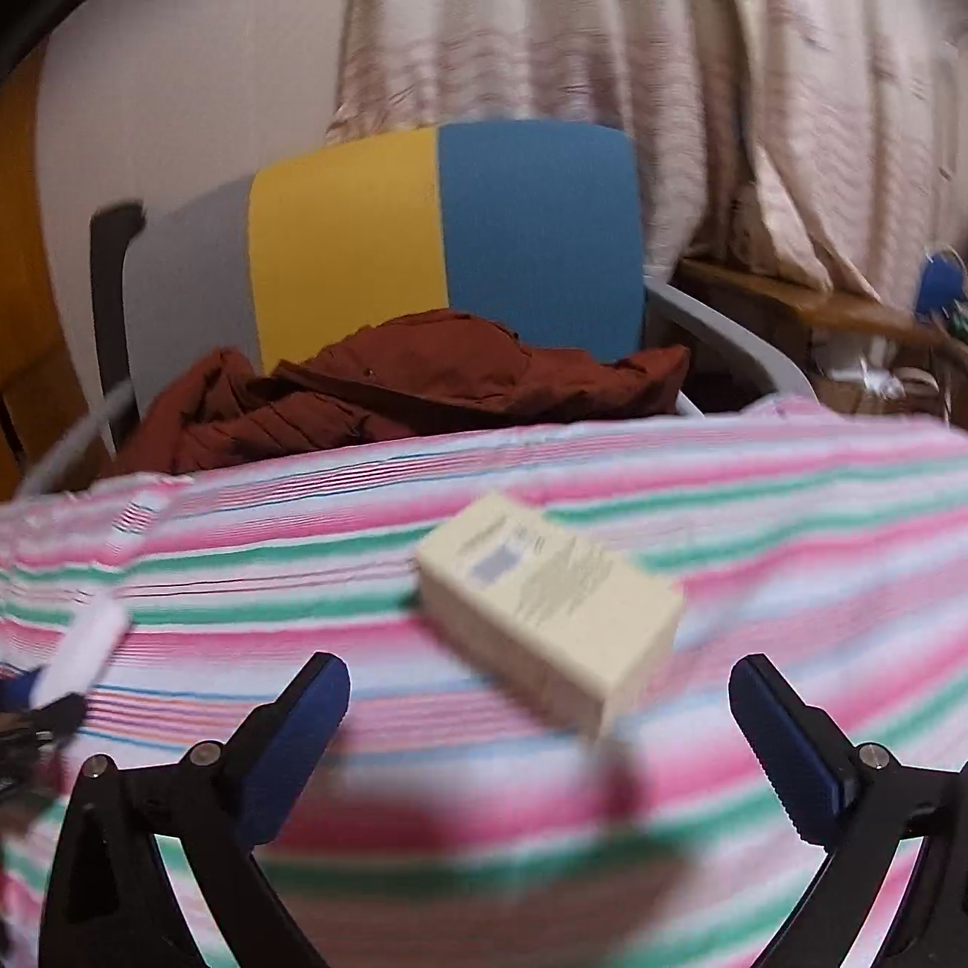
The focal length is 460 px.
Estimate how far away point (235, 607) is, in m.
0.210
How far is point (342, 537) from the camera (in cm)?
25.2
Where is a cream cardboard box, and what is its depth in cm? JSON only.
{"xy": [549, 607], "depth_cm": 15.3}
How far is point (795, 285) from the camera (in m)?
0.808
